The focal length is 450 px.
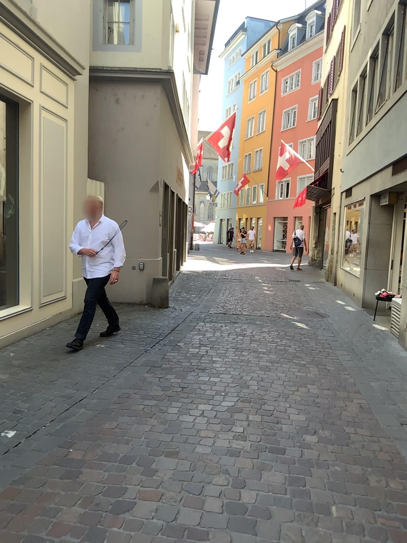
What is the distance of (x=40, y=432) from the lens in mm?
3070

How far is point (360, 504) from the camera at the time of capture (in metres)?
2.37

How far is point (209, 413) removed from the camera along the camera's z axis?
3441mm

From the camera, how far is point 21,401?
358 centimetres

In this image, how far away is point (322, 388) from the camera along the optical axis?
13.6 feet

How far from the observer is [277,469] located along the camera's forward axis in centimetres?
268

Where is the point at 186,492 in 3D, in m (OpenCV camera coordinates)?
(-0.09, 1.18, 2.40)

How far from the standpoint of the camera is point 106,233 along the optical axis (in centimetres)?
491

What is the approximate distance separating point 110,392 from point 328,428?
1.80m

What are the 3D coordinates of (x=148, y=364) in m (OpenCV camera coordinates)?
(-0.57, 0.97, 4.64)

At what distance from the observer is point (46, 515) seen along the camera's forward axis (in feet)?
7.17

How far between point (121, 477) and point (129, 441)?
44cm

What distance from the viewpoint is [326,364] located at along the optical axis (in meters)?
4.90

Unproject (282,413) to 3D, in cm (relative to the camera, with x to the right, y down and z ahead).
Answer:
(60, 111, 350)

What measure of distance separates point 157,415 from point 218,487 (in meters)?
1.03
